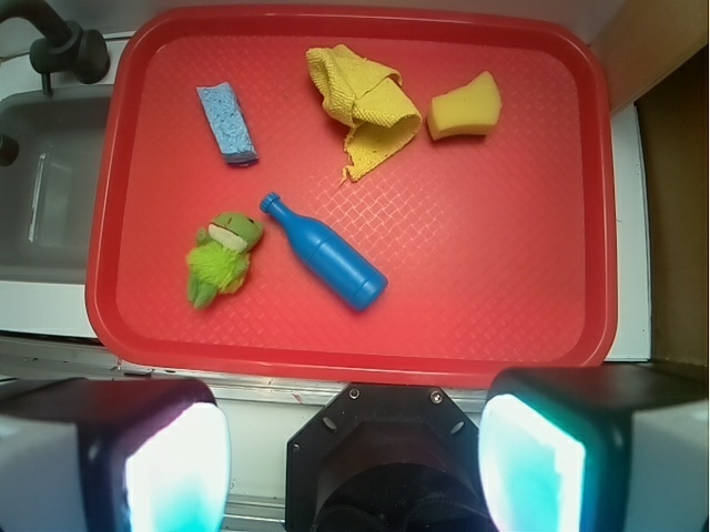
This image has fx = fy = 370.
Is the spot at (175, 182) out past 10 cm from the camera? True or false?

true

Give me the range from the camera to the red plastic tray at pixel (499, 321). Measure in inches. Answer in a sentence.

The red plastic tray at pixel (499, 321) appears at a camera distance of 11.7 in.

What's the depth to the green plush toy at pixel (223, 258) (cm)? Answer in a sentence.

The camera sees the green plush toy at pixel (223, 258) at a depth of 27.6 cm.

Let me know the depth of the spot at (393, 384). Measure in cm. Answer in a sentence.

In camera coordinates, the spot at (393, 384) has a depth of 28.0 cm.

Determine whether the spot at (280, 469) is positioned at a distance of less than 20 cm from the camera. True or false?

false

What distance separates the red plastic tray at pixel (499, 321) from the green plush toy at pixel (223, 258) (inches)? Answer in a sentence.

The distance from the red plastic tray at pixel (499, 321) to the green plush toy at pixel (223, 258) is 8.9 in.

